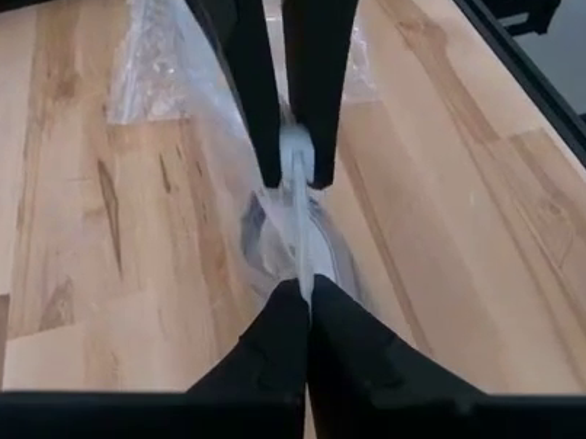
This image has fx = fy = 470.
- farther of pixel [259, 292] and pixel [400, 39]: pixel [400, 39]
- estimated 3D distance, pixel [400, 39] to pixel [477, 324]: 0.235 m
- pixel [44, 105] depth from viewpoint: 0.370 m
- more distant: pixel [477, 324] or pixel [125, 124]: pixel [125, 124]
